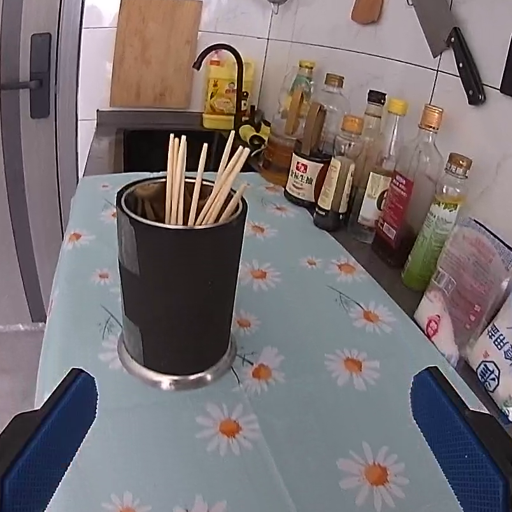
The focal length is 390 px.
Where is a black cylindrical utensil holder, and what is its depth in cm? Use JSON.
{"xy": [178, 274], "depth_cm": 29.0}
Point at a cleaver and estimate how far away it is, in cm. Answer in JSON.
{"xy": [430, 1], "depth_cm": 48.5}
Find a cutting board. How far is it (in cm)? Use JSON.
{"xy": [157, 30], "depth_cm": 101.8}
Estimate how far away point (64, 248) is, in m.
0.517
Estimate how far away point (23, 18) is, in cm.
87.6
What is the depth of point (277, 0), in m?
0.962
